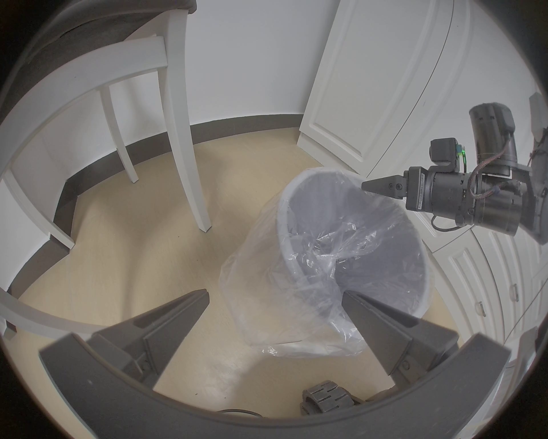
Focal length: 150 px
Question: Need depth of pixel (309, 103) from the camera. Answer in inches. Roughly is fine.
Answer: 22 in

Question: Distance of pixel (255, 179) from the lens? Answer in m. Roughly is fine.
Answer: 0.52 m

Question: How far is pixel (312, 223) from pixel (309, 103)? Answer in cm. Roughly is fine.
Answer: 62 cm

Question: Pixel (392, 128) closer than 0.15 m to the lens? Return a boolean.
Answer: false

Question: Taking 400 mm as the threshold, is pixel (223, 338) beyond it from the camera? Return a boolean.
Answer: false

